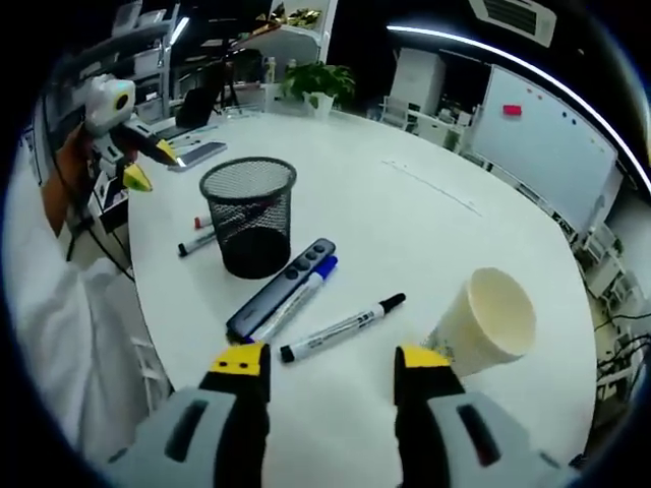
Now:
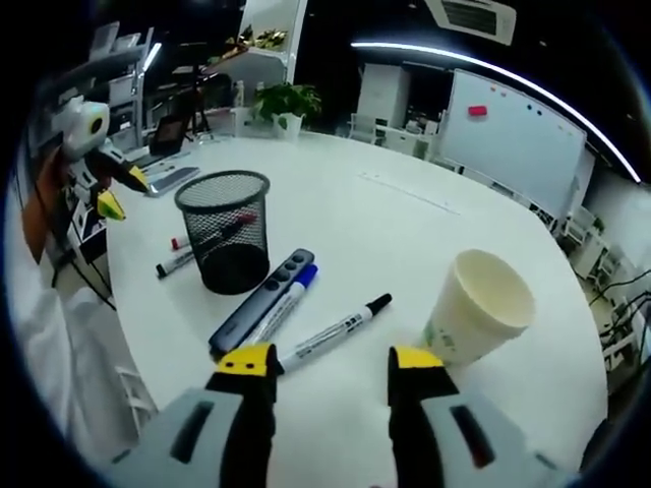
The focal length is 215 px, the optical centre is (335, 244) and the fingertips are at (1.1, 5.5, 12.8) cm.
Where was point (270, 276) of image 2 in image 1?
[290, 263]
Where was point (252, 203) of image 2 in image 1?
[278, 196]
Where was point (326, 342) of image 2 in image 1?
[337, 335]
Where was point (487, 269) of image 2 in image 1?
[497, 290]
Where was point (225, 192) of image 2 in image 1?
[251, 181]
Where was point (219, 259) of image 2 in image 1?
[241, 245]
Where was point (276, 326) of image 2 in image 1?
[292, 315]
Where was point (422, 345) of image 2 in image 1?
[429, 347]
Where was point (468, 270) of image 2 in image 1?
[479, 290]
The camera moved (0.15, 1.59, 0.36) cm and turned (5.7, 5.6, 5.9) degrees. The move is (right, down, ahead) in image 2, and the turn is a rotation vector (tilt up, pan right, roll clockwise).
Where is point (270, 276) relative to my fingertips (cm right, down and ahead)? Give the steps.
Match in image 1: (290, 263)
Lens distortion: small
With the camera's turn undone = (290, 263) rotated by (-5.7, -5.6, -5.9) degrees = (270, 291)
Parallax in y = 291 − 276 = 15 px
Pixels from centre = 291 − 244 = 47 px
Depth = (focal length × move down − pixels from centre × move ahead) / parallax = (215 × 1.59 − 47 × 0.36) / 15 = (341.85 − 16.92) / 15 = 324.93 / 15 = 21.7 cm
Right of the camera ≈ -6.9 cm
Down from the camera ≈ 3.3 cm
From the fingertips = (right, down, depth) − fingertips = (-6.9, 3.3, 21.7) − (1.1, 5.5, 12.8) = (-8.0, -2.2, 8.9) cm
If I closed now, would that point be between the fingertips? no
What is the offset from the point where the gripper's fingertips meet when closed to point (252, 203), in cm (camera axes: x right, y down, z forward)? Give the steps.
Match in image 1: (278, 196)
Lens distortion: small
With the camera's turn undone = (278, 196) rotated by (-5.7, -5.6, -5.9) degrees = (252, 224)
Parallax in y = 224 − 203 = 21 px
Pixels from centre = 224 − 244 = -20 px
Depth = (focal length × move down − pixels from centre × move ahead) / parallax = (215 × 1.59 − (-20) × 0.36) / 21 = (341.85 − (-7.2)) / 21 = 349.05 / 21 = 16.6 cm
Right of the camera ≈ -6.8 cm
Down from the camera ≈ -3.4 cm
From the fingertips = (right, down, depth) − fingertips = (-6.8, -3.4, 16.6) − (1.1, 5.5, 12.8) = (-7.9, -8.9, 3.8) cm
If I closed now, would that point be between the fingertips? no
